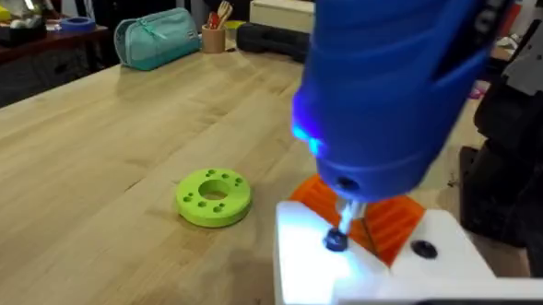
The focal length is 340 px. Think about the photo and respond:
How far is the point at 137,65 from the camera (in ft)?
2.31

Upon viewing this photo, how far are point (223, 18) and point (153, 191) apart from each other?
1.861 feet

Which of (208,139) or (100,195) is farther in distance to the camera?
(208,139)

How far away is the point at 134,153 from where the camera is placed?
0.47m

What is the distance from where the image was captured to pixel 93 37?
1264 mm

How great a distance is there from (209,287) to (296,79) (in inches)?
21.12

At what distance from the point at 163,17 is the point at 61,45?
0.65 metres

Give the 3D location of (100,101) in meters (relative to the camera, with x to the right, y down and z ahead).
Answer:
(-0.302, -0.090, 0.587)

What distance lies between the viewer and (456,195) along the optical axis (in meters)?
0.46

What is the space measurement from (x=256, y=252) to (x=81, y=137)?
327mm

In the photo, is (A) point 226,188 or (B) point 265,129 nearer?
(A) point 226,188

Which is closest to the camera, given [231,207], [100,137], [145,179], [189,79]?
[231,207]

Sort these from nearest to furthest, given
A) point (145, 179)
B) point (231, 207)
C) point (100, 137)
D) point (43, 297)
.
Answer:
point (43, 297), point (231, 207), point (145, 179), point (100, 137)

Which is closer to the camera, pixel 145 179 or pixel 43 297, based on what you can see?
pixel 43 297

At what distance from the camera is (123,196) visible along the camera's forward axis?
39.6cm

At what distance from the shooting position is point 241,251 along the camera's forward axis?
34.7cm

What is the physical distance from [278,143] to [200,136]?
0.403ft

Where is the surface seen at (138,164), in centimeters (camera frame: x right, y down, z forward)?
(-18.0, 1.6, 45.1)

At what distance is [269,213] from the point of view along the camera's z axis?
0.40 meters

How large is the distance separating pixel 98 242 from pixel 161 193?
0.09m

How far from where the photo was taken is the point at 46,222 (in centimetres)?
35.3

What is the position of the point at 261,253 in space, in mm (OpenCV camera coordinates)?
(-11, 105, 346)

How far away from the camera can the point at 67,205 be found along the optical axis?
376 millimetres
